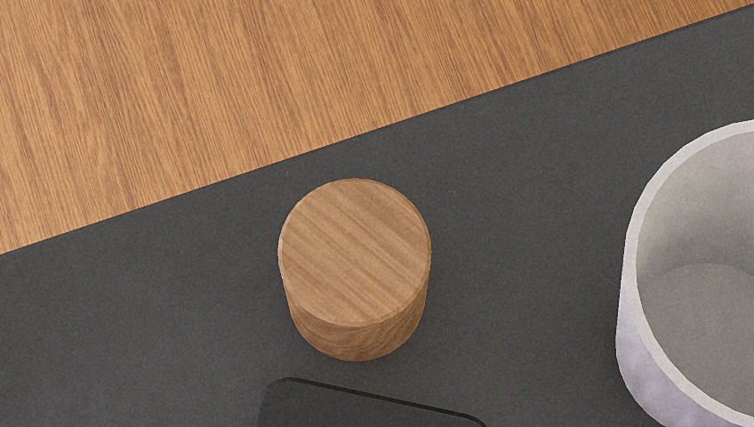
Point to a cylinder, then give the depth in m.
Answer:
(355, 268), 0.403 m

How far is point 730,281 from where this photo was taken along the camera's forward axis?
45.0 cm

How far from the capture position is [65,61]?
140.2cm

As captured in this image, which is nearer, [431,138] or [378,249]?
[378,249]

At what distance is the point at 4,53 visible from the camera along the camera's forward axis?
140.4 centimetres

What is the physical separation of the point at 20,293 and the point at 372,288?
0.119m

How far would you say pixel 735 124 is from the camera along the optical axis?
373mm

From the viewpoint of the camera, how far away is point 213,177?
4.491ft

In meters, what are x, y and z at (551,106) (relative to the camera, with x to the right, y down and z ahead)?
(0.055, -0.034, 0.470)

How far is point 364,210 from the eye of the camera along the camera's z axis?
16.04 inches

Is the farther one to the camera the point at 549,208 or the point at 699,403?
the point at 549,208

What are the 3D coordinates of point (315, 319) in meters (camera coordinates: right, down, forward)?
(-0.017, 0.029, 0.405)

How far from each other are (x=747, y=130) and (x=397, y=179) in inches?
4.95

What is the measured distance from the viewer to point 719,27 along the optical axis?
1.570ft

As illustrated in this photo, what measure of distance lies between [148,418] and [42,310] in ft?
0.155

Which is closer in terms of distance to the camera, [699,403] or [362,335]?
[699,403]

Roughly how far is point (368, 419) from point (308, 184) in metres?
0.078

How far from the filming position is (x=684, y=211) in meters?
0.407
